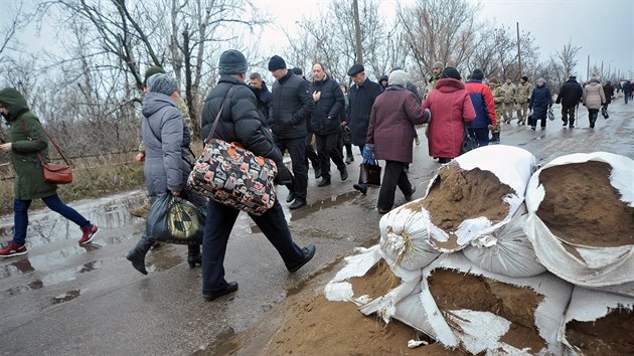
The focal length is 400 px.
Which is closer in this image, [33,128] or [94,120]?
[33,128]

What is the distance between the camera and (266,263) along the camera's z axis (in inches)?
154

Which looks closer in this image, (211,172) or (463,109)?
(211,172)

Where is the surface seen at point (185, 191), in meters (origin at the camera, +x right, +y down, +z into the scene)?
(-1.31, 0.14, 3.96)

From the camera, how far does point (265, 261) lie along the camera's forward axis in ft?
13.0

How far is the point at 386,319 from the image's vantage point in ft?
7.02

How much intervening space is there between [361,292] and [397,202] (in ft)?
10.9

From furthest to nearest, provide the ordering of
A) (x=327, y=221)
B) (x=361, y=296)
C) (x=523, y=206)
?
1. (x=327, y=221)
2. (x=361, y=296)
3. (x=523, y=206)

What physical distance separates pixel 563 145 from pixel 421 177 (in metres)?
4.33

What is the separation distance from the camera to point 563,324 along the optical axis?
1.66 metres

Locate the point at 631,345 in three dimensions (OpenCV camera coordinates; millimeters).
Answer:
(1215, 647, 1534)

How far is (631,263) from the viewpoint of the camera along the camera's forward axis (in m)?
1.46

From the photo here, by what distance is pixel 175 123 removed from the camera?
3.63m

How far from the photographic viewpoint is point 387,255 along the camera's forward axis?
2262 mm

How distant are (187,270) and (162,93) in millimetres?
1763

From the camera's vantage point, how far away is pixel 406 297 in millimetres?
2131

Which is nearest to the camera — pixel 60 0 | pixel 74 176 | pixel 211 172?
pixel 211 172

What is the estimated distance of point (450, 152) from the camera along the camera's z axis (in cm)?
486

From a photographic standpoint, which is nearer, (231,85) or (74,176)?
(231,85)

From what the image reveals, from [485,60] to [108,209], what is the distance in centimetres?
2747

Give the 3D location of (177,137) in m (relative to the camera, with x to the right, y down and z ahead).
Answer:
(-1.27, -0.37, 3.61)

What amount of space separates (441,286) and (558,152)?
7.62 meters

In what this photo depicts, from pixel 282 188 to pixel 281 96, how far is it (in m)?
2.28
